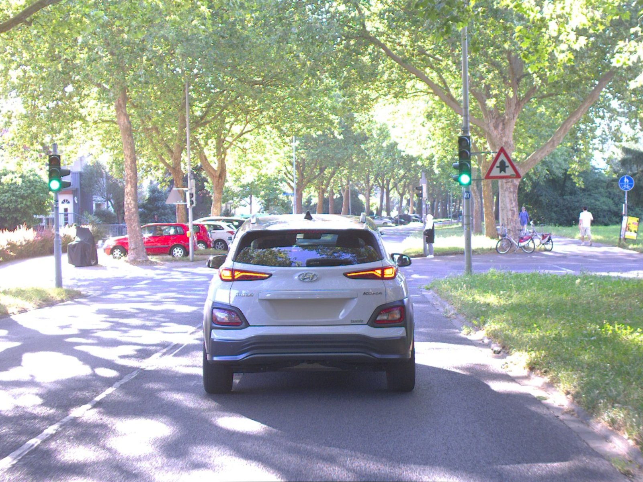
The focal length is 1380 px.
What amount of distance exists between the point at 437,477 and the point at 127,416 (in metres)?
3.48

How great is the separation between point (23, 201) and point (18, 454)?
6096 centimetres

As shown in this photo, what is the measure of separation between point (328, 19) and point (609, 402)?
121 ft

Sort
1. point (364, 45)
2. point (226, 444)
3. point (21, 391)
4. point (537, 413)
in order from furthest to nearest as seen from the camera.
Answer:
point (364, 45) → point (21, 391) → point (537, 413) → point (226, 444)

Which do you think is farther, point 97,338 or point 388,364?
point 97,338

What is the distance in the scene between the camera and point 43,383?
13.4m

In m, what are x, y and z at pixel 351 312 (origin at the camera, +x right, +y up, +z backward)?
(0.24, -0.57, -11.05)

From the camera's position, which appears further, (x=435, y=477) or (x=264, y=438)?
(x=264, y=438)

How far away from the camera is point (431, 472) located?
8306 millimetres

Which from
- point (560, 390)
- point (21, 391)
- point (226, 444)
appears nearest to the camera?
point (226, 444)

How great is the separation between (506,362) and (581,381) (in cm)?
291

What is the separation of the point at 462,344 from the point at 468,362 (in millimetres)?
2156

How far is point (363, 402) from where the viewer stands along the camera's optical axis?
11.6 metres

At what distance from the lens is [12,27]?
3664 cm

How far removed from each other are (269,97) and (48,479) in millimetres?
60261

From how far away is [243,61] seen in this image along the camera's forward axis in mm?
58906

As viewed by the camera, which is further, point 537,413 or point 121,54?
point 121,54

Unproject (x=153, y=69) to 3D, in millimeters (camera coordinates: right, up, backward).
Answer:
(-5729, 5821, -46944)

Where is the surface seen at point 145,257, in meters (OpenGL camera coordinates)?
(-6.82, -0.65, -53.41)

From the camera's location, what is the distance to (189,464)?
8649 mm

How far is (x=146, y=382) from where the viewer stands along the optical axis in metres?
13.3

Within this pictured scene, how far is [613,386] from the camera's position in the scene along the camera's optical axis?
11.0 m

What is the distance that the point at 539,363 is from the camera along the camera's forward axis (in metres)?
13.2
